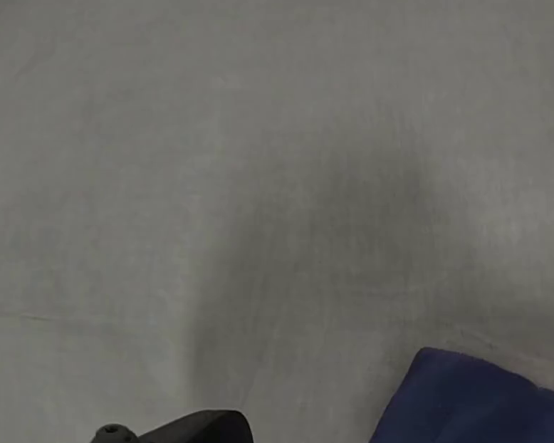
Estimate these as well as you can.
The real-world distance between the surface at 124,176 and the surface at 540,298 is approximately 20.4 cm.
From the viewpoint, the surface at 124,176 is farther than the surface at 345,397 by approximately 8.6 cm.
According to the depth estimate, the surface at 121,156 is 22.2 cm from the camera.
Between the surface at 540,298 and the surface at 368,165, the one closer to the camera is the surface at 540,298.
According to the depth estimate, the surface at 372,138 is 17.5 cm from the camera.
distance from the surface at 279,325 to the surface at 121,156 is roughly 13.8 cm
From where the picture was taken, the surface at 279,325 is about 14.6 cm away.
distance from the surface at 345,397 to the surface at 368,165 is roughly 9.4 cm
